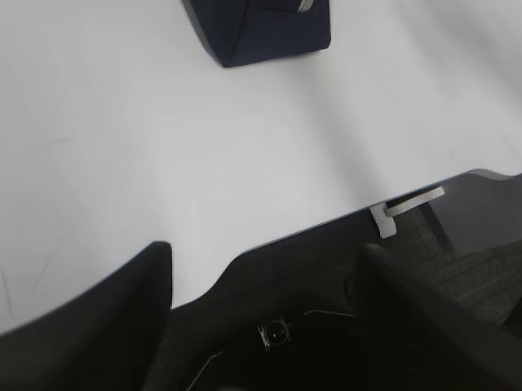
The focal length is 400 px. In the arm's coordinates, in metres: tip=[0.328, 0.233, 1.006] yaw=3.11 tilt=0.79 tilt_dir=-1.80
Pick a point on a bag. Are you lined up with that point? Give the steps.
Bag: pixel (247, 32)
Going straight down, the gripper lands at: (187, 344)
Gap right in the image ≈ 0.017 m
Gap up in the image ≈ 0.275 m
Image right, in the arm's axes = (cos(yaw), sin(yaw)) = (cos(3.11), sin(3.11)) = (-1.000, 0.032)
Image up, in the arm's axes = (-sin(yaw), cos(yaw)) = (-0.032, -1.000)
Move = gap right * image right + gap up * image up = 0.017 * (-1.000, 0.032) + 0.275 * (-0.032, -1.000) = (-0.026, -0.274) m
Target = tip + move = (0.328, 0.233) + (-0.026, -0.274) = (0.302, -0.041) m
Length of the move = sqrt((-0.026)^2 + (-0.274)^2) = 0.275 m
Lined up (within 0.02 m)? 0.275 >= 0.02, so no
